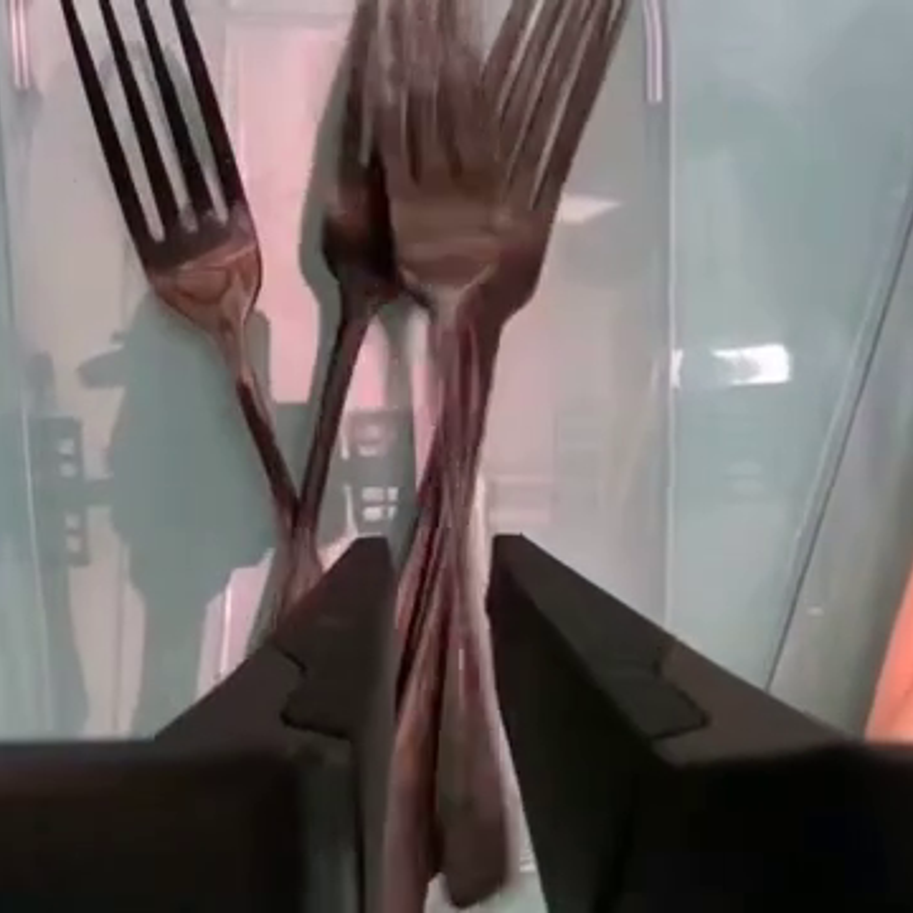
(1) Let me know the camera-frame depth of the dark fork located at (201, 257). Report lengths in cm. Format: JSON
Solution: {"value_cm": 17.7}
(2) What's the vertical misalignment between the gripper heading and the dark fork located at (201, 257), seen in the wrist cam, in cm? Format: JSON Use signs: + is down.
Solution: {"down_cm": -3.3}
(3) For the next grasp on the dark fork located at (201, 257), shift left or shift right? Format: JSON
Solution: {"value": "left"}
